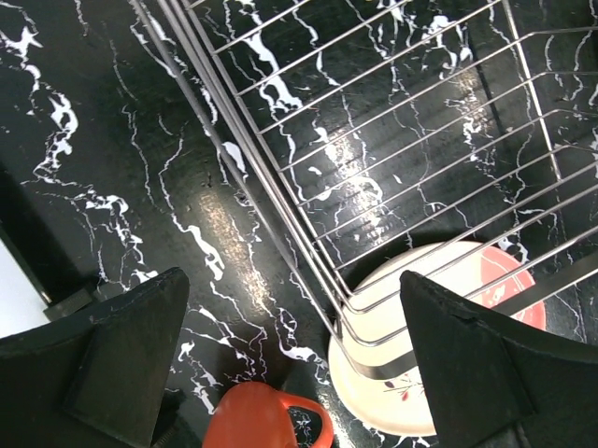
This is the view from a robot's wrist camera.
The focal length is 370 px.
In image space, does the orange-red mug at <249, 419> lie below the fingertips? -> yes
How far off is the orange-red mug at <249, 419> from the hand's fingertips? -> ~19.3 cm
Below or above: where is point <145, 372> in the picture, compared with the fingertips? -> below
